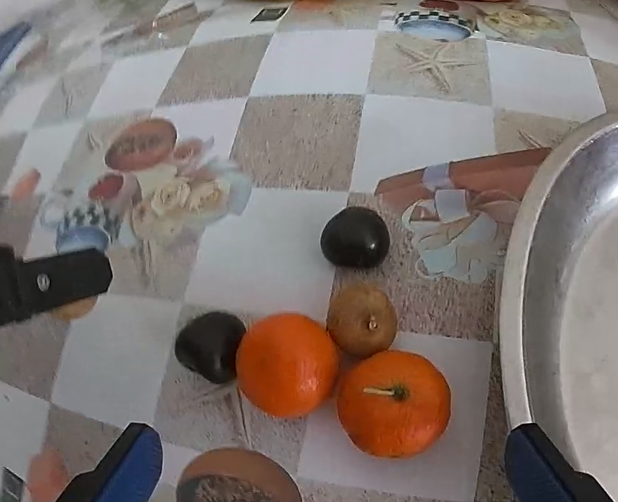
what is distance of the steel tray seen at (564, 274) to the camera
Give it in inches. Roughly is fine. I'd say 6 inches.
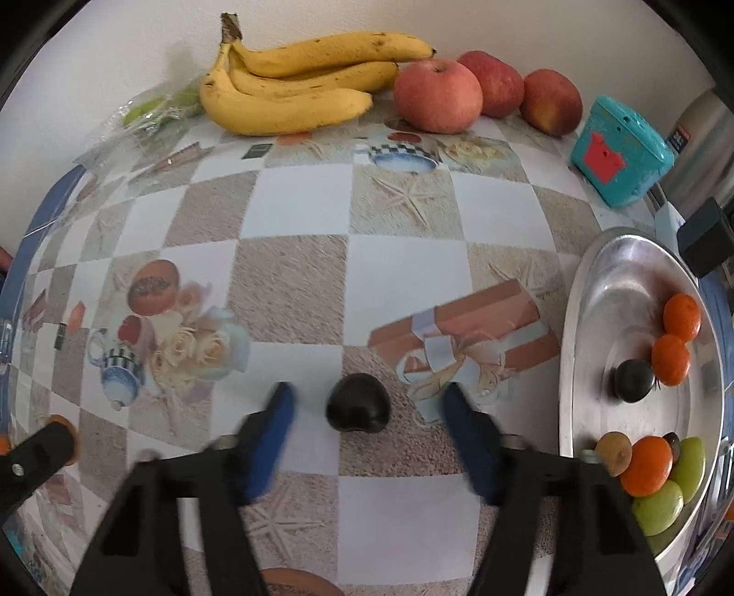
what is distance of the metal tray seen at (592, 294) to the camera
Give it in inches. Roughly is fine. I'd say 5 inches.
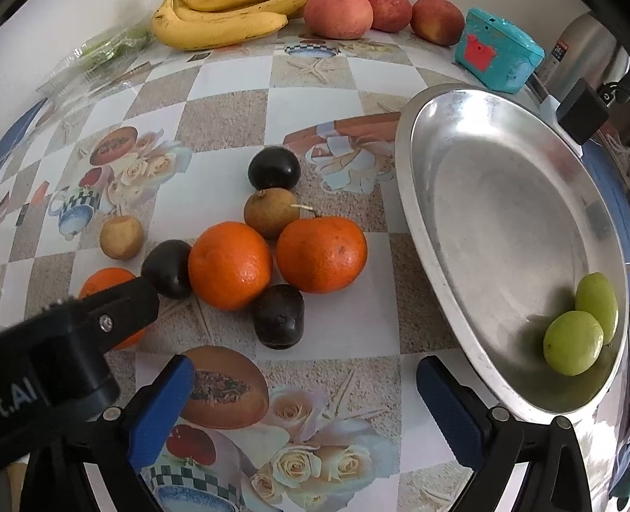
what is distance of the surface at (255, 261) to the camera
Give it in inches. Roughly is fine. I'd say 4 inches.
